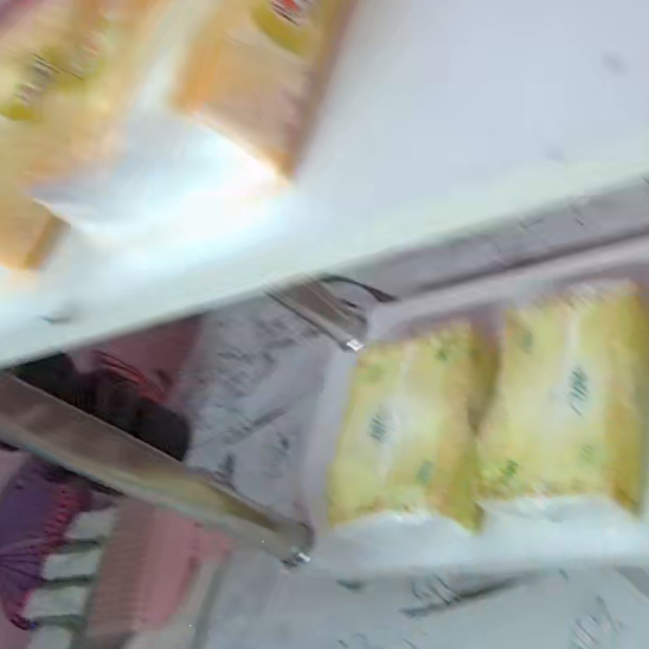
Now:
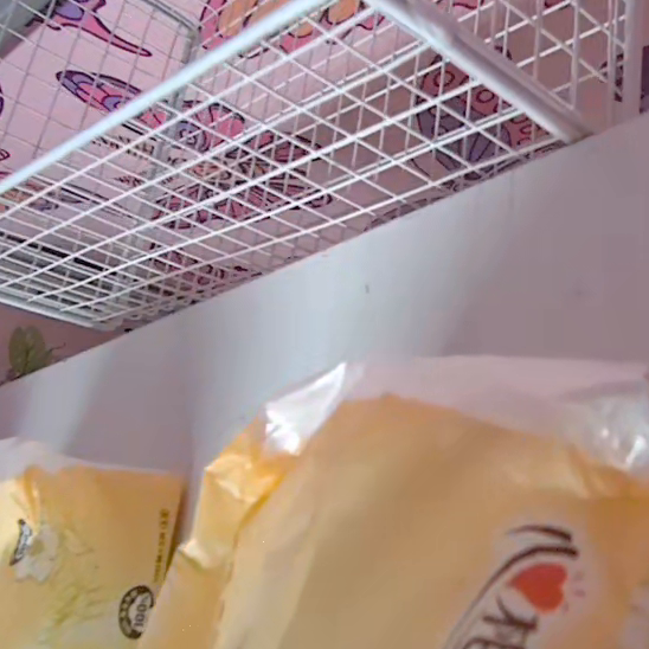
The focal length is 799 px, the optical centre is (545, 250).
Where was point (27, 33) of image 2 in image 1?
out of view
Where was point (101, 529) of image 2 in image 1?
out of view
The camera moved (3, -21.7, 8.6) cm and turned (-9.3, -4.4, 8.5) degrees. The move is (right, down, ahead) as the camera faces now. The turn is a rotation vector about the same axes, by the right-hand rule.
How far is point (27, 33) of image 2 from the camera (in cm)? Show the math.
In image 1: out of view, so can't triangulate
Depth ≈ 49.0 cm
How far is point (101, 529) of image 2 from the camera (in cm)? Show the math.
In image 1: out of view, so can't triangulate
Depth ≈ 19.3 cm
